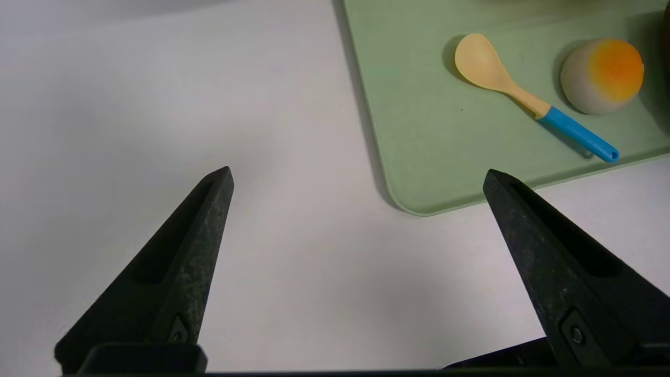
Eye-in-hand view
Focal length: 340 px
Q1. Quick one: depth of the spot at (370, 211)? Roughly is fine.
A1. 31 centimetres.

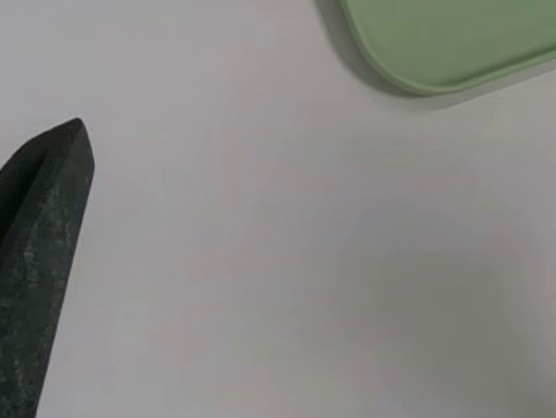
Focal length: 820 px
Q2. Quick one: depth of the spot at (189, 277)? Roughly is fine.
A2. 31 centimetres.

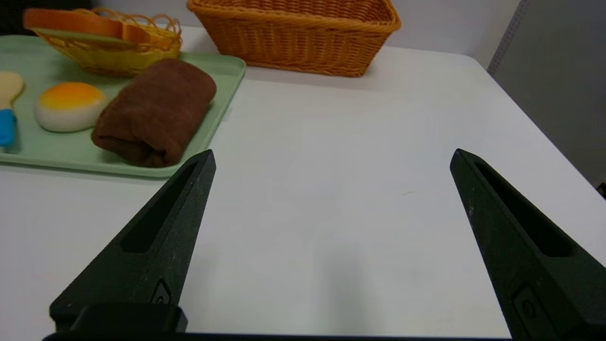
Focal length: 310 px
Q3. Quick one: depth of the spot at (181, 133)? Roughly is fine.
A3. 28 centimetres.

